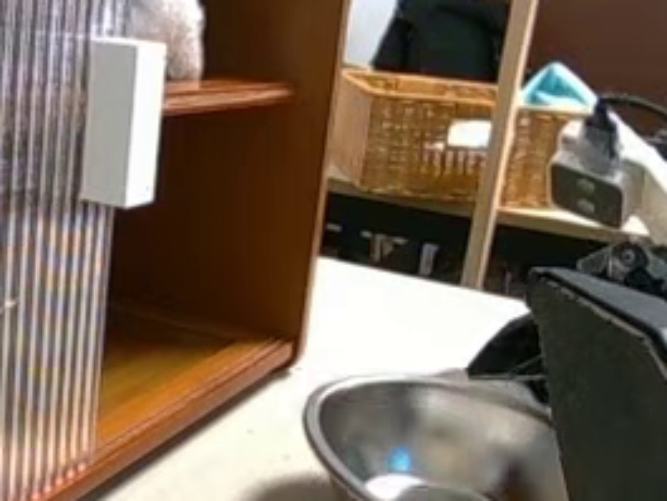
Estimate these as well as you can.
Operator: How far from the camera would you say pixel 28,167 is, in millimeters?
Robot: 335 mm, roughly.
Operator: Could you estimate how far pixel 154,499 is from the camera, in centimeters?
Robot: Close to 40.1 cm.
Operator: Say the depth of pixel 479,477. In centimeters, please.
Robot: Looks like 44.9 cm.
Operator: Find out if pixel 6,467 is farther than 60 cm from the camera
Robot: No.
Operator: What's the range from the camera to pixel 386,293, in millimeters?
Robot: Roughly 794 mm from the viewpoint.
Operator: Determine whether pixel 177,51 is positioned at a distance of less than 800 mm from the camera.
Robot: Yes.
